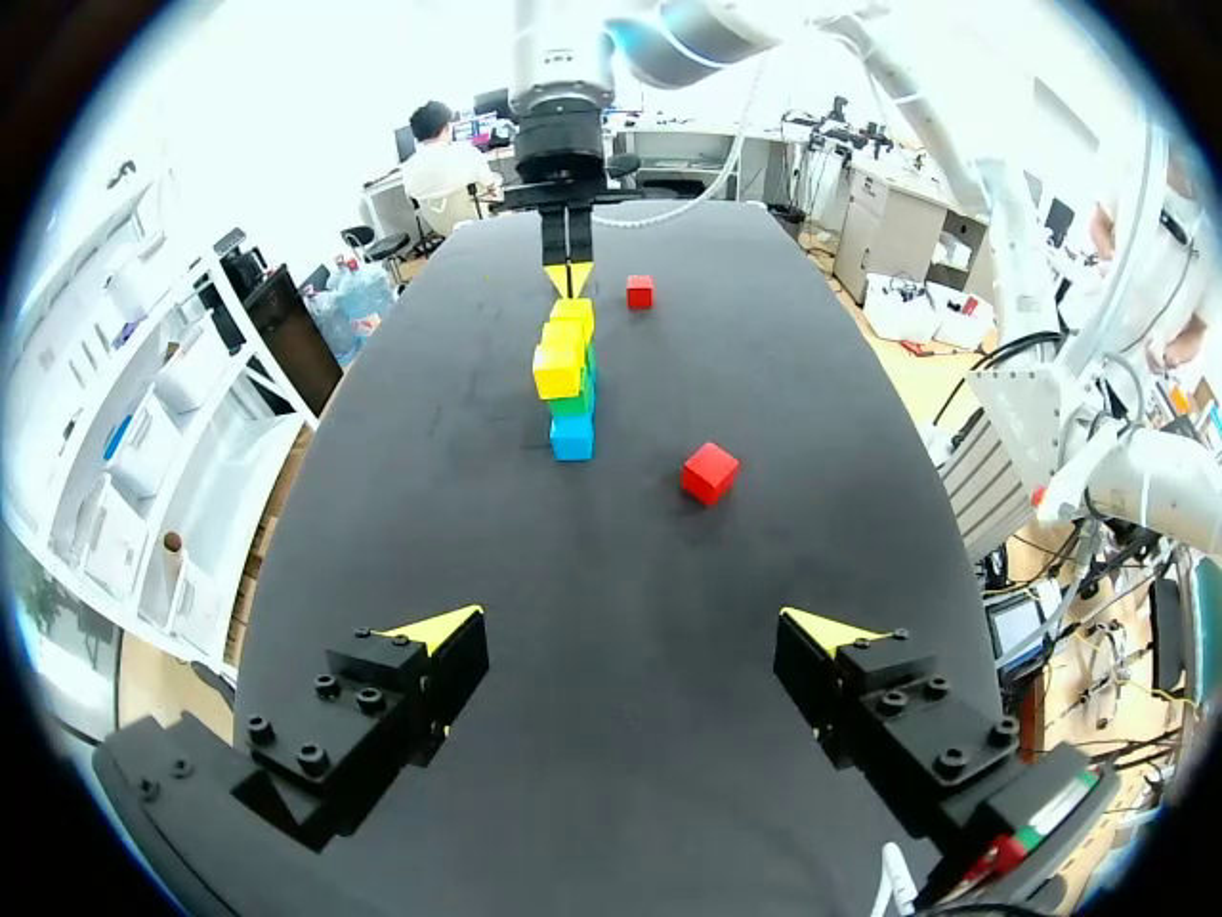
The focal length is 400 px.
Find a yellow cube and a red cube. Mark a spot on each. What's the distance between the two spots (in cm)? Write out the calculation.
Yellow cube: at (558, 371), depth ≈ 28.0 cm
Red cube: at (711, 469), depth ≈ 29.3 cm
Difference across the image ≈ 13.1 cm
Depth difference = 29.3 - 28.0 = 1.3 cm
Straight-line distance = √(difference across the image² + depth difference²) = √(13.1² + 1.3²) = 13.2 cm
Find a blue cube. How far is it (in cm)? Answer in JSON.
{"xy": [569, 430], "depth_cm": 31.8}
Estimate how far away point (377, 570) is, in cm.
28.1
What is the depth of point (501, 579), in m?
0.28
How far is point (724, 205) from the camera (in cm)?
71.7
